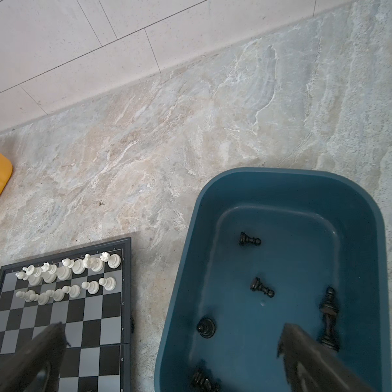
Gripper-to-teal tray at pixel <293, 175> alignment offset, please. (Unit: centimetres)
right by 13.0 centimeters / up by 1.6 centimeters
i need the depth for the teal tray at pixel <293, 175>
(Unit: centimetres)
22.8 centimeters
